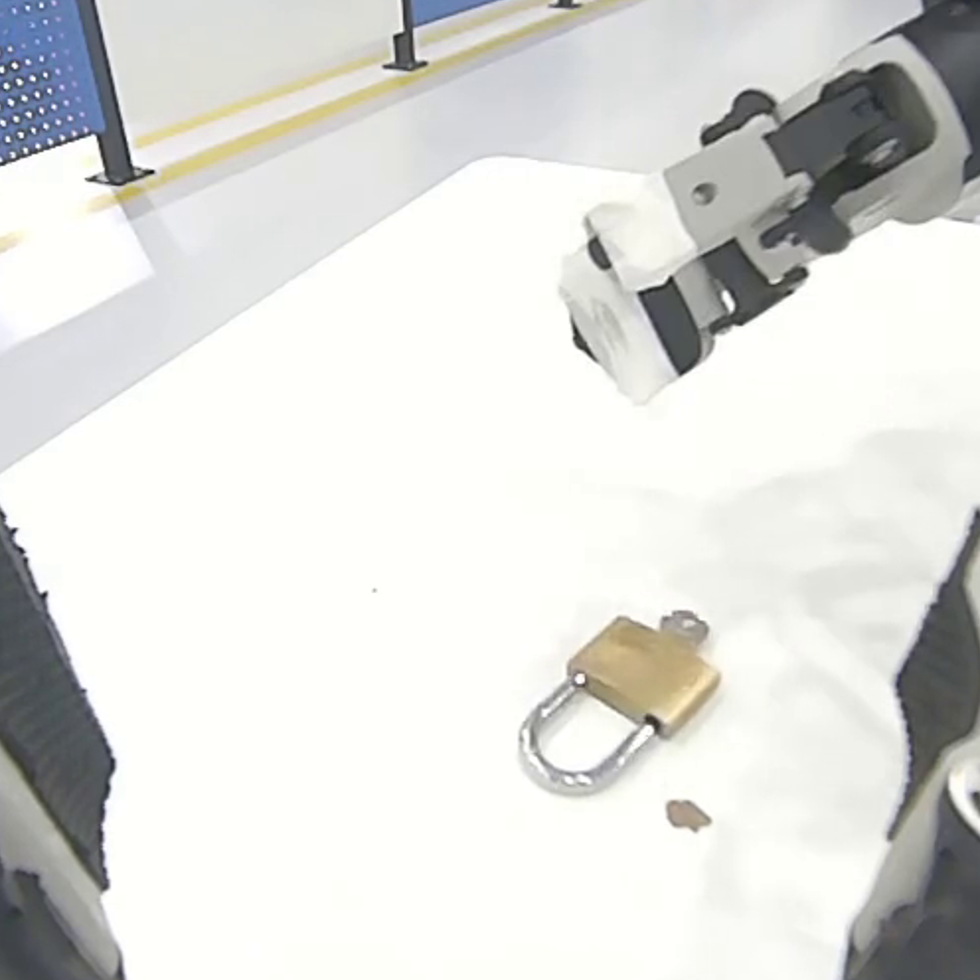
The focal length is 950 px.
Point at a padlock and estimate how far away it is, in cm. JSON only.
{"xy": [653, 674], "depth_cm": 33.3}
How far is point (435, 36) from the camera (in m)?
3.874
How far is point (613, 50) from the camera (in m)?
3.789
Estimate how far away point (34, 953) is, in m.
0.071
